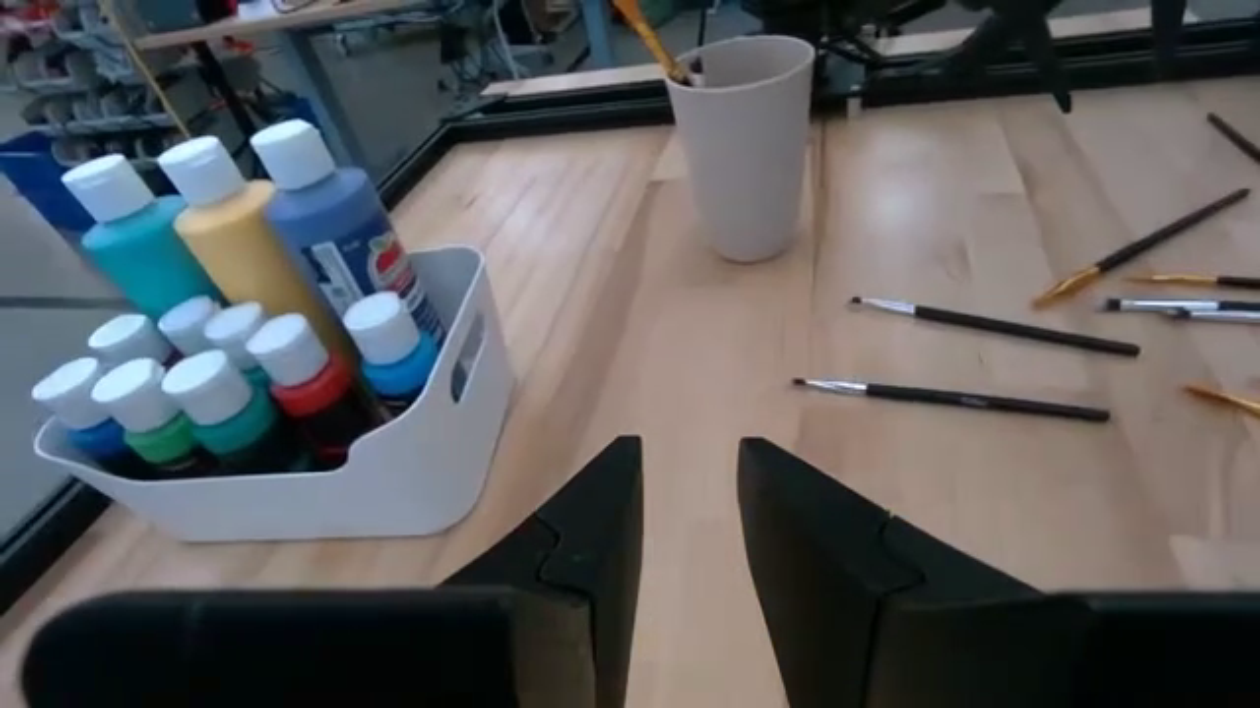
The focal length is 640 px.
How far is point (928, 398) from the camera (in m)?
0.311
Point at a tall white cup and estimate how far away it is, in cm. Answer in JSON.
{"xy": [741, 117], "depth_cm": 34.2}
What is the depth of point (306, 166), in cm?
27.7
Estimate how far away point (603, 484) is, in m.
0.086
